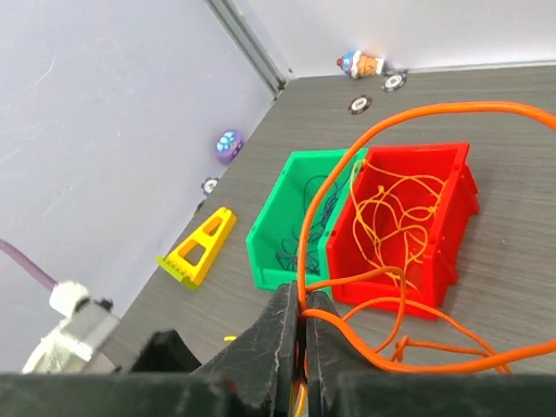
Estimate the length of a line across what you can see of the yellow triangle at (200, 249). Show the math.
Real size ≈ 13.3 cm
Edges: (174, 276), (235, 215)
Apparent size = √((235 − 174)² + (276 − 215)²) = 86 px
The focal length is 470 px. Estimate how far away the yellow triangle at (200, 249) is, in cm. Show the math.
Distance = focal length × real size ÷ apparent size = 470 × 13.3 ÷ 86 = 72.7 cm
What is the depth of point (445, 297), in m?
0.485
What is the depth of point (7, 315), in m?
0.701
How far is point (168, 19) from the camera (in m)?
0.788
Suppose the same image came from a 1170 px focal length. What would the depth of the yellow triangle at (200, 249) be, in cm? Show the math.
Distance = focal length × real size ÷ apparent size = 1170 × 13.3 ÷ 86 = 180.9 cm
